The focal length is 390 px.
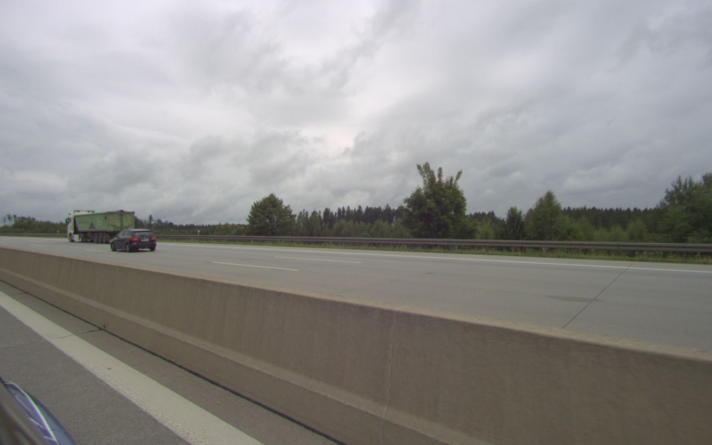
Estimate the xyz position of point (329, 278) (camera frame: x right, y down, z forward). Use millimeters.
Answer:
(-858, 1736, 12239)

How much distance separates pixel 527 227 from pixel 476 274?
148 feet

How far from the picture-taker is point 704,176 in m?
43.4

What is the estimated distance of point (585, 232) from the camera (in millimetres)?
54747

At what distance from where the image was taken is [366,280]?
38.7 feet

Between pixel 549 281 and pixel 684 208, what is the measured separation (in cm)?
4184

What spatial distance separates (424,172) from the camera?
1185 inches

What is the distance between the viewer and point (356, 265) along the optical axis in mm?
16282

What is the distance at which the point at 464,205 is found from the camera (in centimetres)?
2784

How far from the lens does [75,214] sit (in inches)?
1820

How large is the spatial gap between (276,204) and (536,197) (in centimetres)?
3479

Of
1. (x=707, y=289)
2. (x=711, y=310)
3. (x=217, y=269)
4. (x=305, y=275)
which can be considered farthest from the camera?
(x=217, y=269)

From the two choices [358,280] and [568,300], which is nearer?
[568,300]

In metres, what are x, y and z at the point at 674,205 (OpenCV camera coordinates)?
(32.81, -1.69, 40.67)

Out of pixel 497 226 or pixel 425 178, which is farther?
pixel 497 226

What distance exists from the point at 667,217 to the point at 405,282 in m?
50.3

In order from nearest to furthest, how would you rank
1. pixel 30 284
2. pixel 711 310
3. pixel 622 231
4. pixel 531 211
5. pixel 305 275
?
1. pixel 711 310
2. pixel 30 284
3. pixel 305 275
4. pixel 531 211
5. pixel 622 231

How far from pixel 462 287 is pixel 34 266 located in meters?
10.3

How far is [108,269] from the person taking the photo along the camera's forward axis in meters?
16.2

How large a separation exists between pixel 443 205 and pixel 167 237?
1869cm

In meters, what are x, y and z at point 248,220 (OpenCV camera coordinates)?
(-12.10, -0.18, 43.25)

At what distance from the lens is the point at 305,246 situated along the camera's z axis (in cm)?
3048

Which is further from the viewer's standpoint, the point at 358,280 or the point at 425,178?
the point at 425,178
